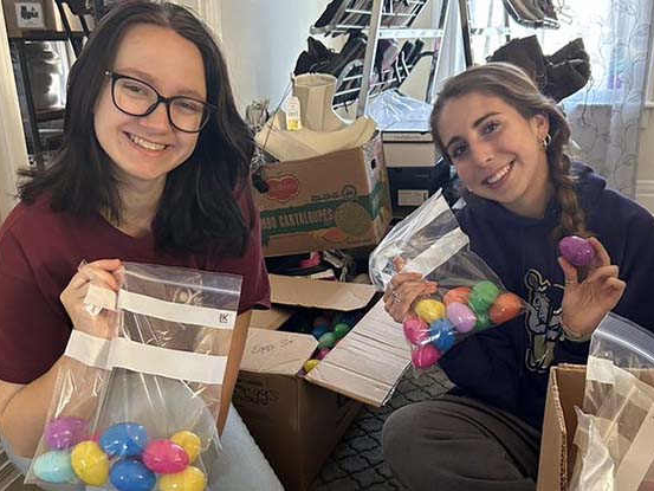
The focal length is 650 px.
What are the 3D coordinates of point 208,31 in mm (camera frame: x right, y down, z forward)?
(-181, -327, 999)

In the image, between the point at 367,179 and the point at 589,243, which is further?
the point at 367,179

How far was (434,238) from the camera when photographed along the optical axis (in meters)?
1.21

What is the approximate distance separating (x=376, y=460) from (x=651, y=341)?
0.88m

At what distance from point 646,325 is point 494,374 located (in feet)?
0.91

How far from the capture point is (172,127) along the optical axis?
956mm

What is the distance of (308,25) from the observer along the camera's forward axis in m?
2.91

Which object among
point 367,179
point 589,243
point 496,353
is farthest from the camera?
point 367,179

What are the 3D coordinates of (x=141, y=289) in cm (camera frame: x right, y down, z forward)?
(-25, 6, 90)

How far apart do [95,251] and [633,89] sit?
111 inches

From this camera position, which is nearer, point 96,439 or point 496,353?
point 96,439

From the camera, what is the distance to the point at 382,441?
1.24m

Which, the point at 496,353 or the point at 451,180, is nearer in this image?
the point at 496,353

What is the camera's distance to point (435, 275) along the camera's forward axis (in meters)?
1.16

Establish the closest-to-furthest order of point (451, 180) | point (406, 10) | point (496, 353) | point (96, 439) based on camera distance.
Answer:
point (96, 439) → point (496, 353) → point (451, 180) → point (406, 10)

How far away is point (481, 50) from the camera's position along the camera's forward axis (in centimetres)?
310

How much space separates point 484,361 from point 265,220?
2.93 feet

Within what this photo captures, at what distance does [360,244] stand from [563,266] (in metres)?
0.91

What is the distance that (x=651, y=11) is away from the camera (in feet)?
9.59

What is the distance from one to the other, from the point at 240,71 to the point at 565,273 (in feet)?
4.88

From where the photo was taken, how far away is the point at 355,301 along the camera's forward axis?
5.30 feet

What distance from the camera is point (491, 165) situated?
1.13 m

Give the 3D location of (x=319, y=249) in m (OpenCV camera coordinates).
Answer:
(-0.02, 0.01, 1.93)
